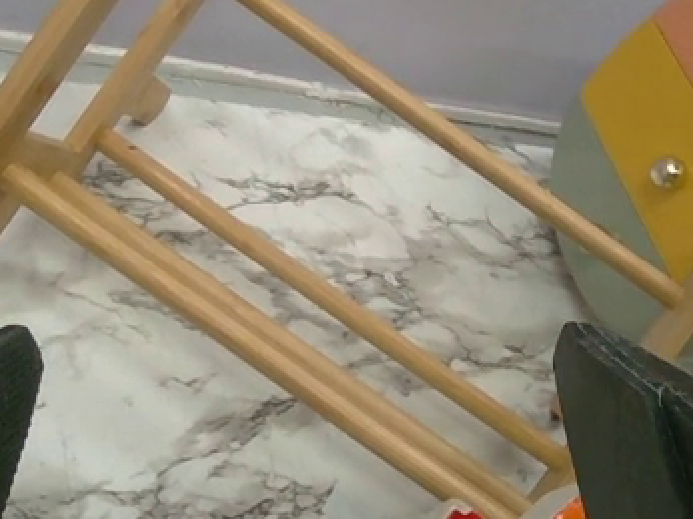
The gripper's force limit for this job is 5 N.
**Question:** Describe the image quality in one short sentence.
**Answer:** The image is slightly soft and grainy, with even, muted lighting.

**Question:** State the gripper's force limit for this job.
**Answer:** The gripper's force limit is 5 N.

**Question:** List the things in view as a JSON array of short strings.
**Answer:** ["wooden rack", "marble-patterned floor", "wall", "rounded multicoloured object with a metal knob", "dark gripper fingers", "partly visible red and white item", "partly visible orange and white item"]

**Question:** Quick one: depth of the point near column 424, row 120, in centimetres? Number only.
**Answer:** 50.1

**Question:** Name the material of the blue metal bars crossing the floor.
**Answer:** They're light brown wood, not blue metal.

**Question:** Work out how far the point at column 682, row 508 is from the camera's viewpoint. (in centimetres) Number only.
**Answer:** 9.8

